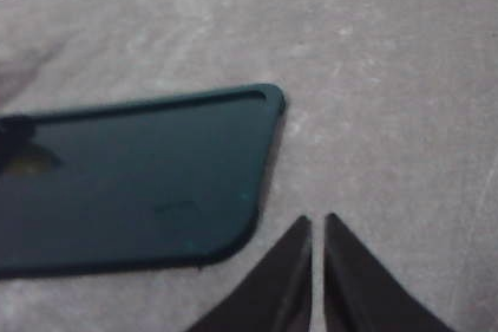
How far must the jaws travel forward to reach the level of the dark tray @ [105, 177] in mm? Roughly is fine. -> about 213 mm
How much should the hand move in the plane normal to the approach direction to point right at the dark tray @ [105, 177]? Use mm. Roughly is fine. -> 141 mm to the left, then 104 mm down
